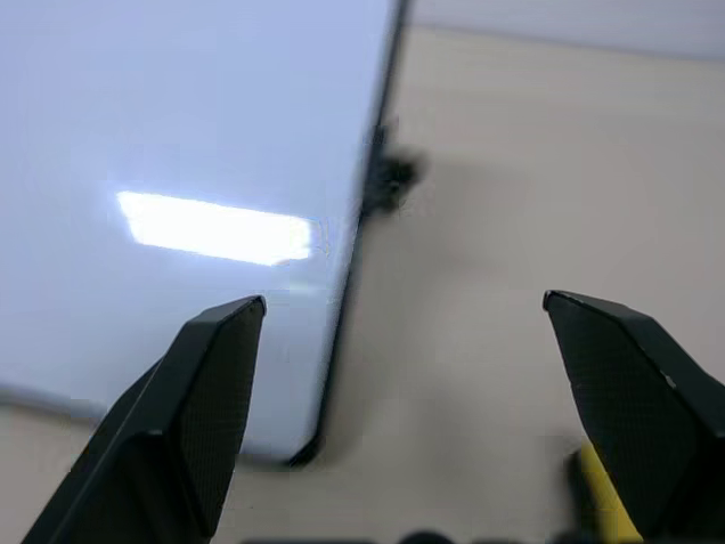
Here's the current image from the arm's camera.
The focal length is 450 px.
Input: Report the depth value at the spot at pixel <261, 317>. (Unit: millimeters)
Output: 105mm
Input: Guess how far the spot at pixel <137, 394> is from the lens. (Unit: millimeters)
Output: 67mm
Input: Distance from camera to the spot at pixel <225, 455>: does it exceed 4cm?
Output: yes
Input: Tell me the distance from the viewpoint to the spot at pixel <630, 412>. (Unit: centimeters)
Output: 7cm
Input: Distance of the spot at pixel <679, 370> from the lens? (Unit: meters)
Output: 0.07m
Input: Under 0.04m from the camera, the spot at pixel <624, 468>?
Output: no
